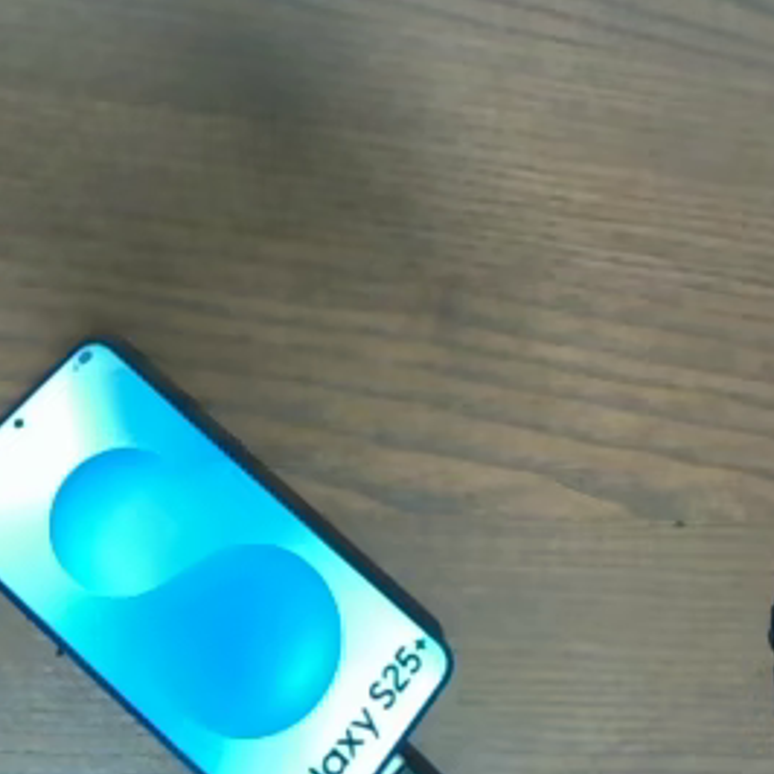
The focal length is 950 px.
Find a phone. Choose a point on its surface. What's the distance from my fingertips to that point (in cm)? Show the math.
Where the fingertips would meet: pixel (367, 588), depth ≈ 9.5 cm
Phone: pixel (231, 618), depth ≈ 28.6 cm
Forward = object depth - fingertip depth = 28.6 - 9.5 = 19.1 cm
Right of the fingertips ≈ -4.3 cm
Down from the fingertips ≈ 7.7 cm
Total distance = √(forward² + right² + down²) = √(19.1² + (-4.3)² + 7.7²) = 21.0 cm
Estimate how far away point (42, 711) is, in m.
0.276
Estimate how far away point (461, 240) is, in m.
0.355
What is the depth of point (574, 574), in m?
0.318
